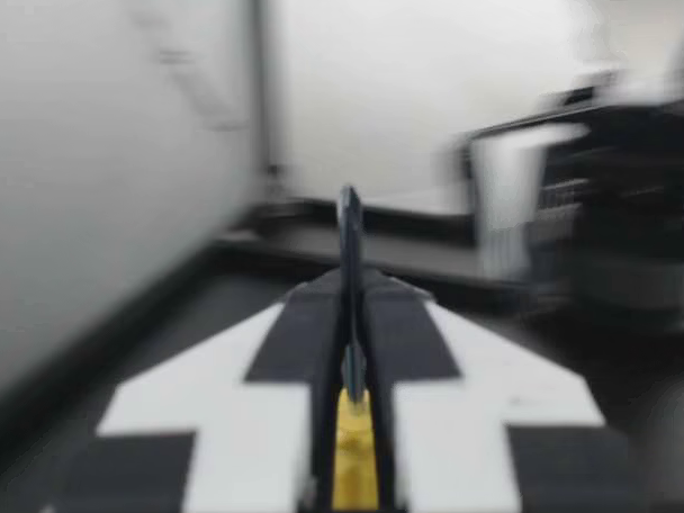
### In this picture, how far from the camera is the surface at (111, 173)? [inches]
24.8 in

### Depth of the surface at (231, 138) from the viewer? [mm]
828 mm

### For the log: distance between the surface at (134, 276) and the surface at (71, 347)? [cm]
10.5 cm

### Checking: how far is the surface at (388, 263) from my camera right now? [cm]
74.1 cm

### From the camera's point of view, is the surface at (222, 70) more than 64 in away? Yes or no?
no

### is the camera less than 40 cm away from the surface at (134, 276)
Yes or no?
no

